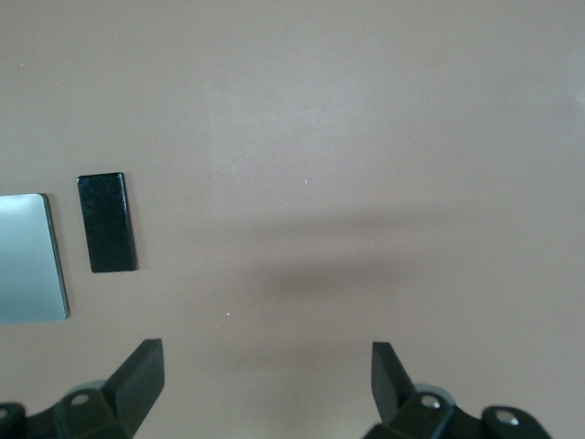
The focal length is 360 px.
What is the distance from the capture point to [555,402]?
1.887 ft

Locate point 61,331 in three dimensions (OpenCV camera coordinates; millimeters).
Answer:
(-393, 186, 590)

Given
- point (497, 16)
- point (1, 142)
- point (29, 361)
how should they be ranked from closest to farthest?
1. point (497, 16)
2. point (1, 142)
3. point (29, 361)

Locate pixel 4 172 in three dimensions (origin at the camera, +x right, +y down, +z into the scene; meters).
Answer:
(-0.460, -0.077, 0.555)

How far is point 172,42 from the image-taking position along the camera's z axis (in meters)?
0.518

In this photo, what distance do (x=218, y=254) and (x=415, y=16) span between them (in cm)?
45.8

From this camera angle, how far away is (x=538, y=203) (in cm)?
53.3

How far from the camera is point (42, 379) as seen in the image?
60.3 cm

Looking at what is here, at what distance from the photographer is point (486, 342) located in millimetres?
566

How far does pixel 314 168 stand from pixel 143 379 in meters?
0.440

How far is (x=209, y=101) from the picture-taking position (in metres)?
0.529

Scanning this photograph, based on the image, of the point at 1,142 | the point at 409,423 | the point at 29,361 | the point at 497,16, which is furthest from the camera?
the point at 29,361

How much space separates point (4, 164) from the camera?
55.3cm

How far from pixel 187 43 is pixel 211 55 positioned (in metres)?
0.039

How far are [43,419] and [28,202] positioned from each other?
1.884 feet

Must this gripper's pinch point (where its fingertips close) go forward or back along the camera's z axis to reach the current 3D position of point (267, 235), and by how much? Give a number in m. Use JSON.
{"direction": "forward", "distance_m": 0.392}

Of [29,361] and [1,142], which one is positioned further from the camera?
[29,361]

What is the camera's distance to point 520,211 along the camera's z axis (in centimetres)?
53.5

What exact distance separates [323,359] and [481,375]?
10.23 inches

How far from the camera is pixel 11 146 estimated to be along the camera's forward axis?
0.549 m

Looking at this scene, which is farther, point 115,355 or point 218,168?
point 115,355

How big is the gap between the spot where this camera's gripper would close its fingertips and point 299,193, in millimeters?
394

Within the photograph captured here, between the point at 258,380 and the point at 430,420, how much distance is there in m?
0.547

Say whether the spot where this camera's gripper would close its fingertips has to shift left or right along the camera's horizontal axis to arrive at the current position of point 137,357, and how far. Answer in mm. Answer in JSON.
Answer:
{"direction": "left", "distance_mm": 48}

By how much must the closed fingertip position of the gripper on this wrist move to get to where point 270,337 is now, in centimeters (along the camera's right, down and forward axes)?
(-3.0, 13.2, 41.5)

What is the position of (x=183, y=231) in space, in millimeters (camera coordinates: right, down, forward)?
(-177, 17, 560)
